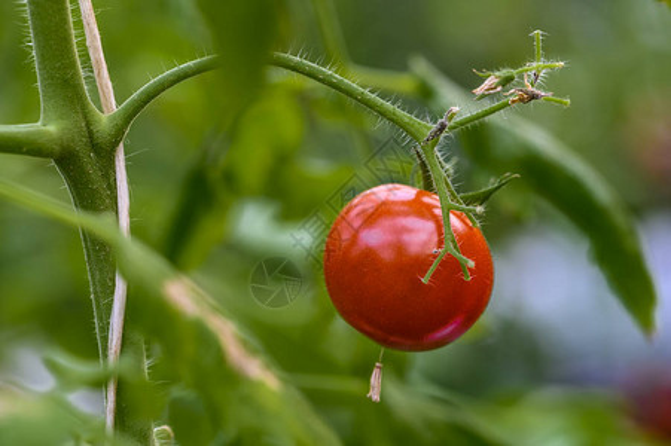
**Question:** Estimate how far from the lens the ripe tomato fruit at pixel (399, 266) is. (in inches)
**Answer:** 11.6

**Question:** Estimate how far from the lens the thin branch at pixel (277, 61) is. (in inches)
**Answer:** 10.9

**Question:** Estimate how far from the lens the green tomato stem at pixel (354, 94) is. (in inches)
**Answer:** 11.0

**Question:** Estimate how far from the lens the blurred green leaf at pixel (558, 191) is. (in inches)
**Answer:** 15.6

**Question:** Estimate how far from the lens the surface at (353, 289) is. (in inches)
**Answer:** 11.7

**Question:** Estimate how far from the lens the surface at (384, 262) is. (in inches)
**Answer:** 11.6

